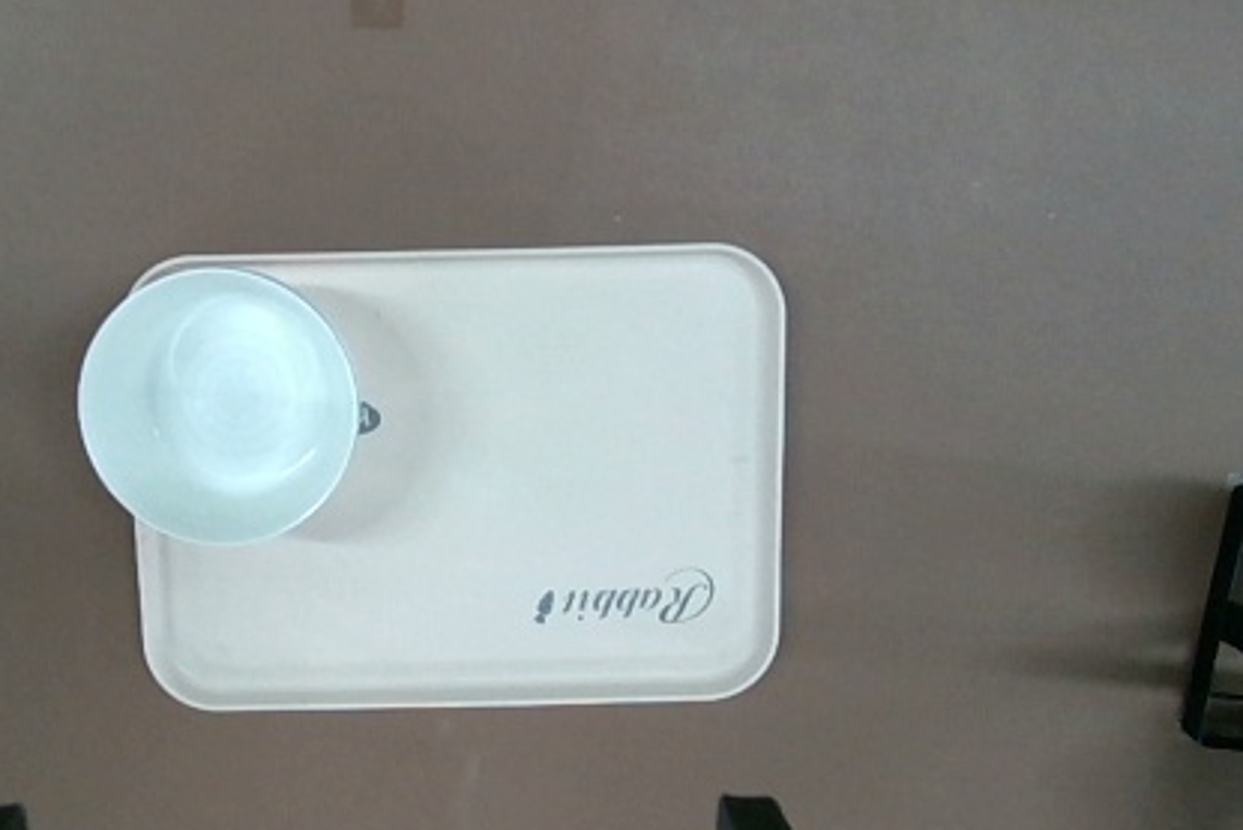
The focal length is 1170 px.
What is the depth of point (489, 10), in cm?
52.3
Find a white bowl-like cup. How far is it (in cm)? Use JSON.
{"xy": [220, 385], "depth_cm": 53.0}
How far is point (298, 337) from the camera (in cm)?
52.2
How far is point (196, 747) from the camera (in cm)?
57.8
